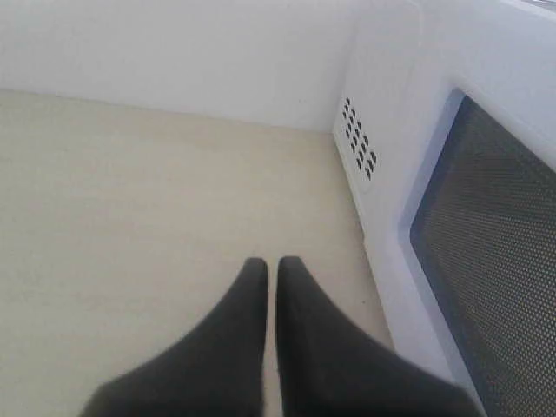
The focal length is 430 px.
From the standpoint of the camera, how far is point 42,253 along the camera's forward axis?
1.260 feet

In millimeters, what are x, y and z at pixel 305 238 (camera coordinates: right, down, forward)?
(31, 53, 456)

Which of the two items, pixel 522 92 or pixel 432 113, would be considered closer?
pixel 522 92

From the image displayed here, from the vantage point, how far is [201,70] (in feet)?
2.07

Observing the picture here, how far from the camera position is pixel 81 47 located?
61.5 centimetres

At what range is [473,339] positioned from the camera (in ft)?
0.81

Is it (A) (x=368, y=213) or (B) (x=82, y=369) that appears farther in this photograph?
(A) (x=368, y=213)

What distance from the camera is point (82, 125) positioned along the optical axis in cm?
60.2

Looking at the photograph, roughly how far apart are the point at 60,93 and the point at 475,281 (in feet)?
2.08

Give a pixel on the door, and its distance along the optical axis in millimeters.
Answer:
(486, 251), 245 millimeters

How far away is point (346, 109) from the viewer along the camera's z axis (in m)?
0.60

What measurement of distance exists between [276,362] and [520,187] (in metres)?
0.21

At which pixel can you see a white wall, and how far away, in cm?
(174, 53), 61.8 cm

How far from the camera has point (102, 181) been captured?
0.49 metres

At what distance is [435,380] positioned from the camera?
0.198 feet

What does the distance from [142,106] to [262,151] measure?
20.8 centimetres

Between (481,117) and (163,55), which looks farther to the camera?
(163,55)

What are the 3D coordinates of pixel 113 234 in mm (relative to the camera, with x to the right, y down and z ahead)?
(-158, 44, 417)

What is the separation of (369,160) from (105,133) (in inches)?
14.33
